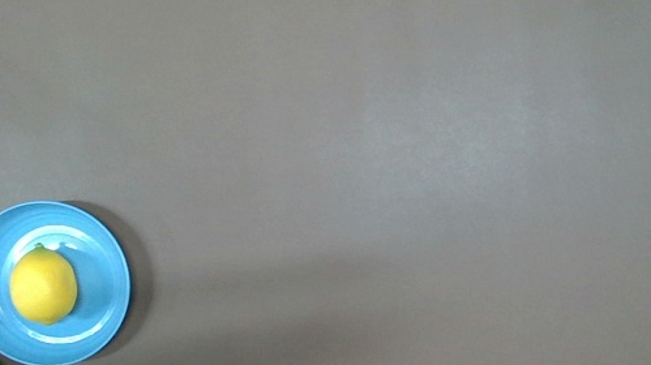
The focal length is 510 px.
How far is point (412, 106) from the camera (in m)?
0.60
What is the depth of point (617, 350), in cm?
61.8
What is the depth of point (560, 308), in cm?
61.5
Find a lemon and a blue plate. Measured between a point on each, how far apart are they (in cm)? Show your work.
Lemon: at (42, 278), depth ≈ 55.4 cm
Blue plate: at (60, 226), depth ≈ 60.4 cm
Gap across the image ≈ 5.9 cm
Depth gap = 60.4 - 55.4 = 5.0 cm
Straight-line distance = √(gap across the image² + depth gap²) = √(5.9² + 5.0²) = 7.7 cm
